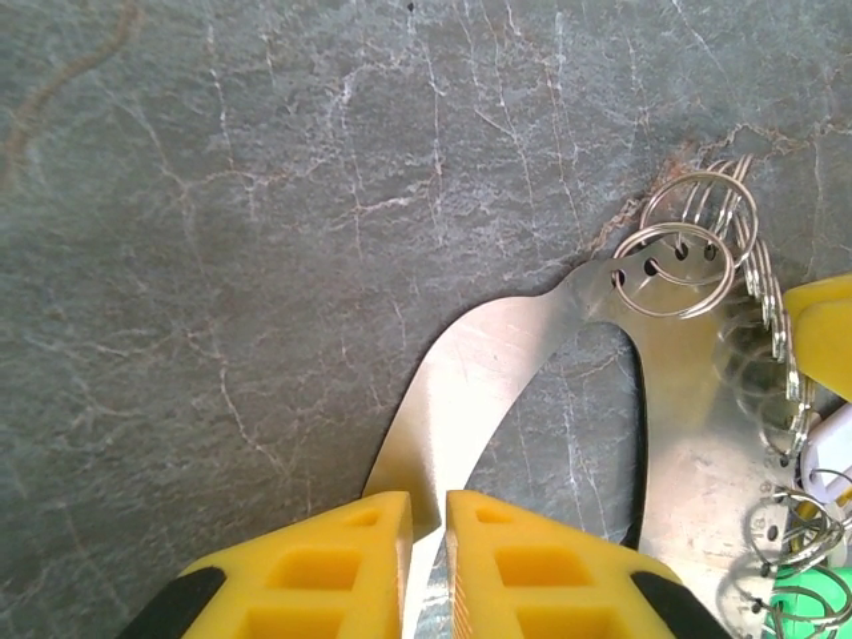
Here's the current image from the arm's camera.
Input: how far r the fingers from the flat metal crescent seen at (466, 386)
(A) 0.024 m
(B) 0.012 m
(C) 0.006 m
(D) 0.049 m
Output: A
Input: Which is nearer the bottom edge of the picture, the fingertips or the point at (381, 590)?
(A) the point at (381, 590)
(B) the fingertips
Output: A
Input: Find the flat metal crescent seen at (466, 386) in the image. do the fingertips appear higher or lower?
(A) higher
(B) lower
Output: B
